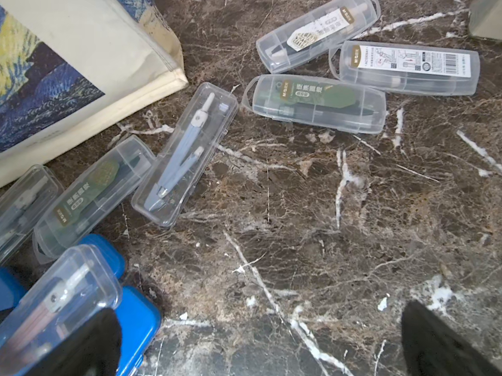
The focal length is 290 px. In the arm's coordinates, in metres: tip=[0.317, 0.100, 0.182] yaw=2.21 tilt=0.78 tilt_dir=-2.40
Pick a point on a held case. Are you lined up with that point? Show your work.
Held case: at (40, 315)
Spot straight below the gripper: (279, 281)
Error right in the image ≈ -0.155 m
Error up in the image ≈ -0.017 m
Image right, in the arm's axes = (cos(yaw), sin(yaw)) = (cos(2.21), sin(2.21)) = (-0.597, 0.803)
Image up, in the arm's axes = (-sin(yaw), cos(yaw)) = (-0.803, -0.597)
Move = error right × image right + error up × image up = -0.155 × (-0.597, 0.803) + (-0.017) × (-0.803, -0.597) = (0.106, -0.114) m
Goal = tip + move = (0.317, 0.100) + (0.106, -0.114) = (0.423, -0.014) m
Distance to move = √(0.106² + (-0.114)²) = 0.156 m
Lined up (within 0.02 m)? 0.156 ≥ 0.02, so no
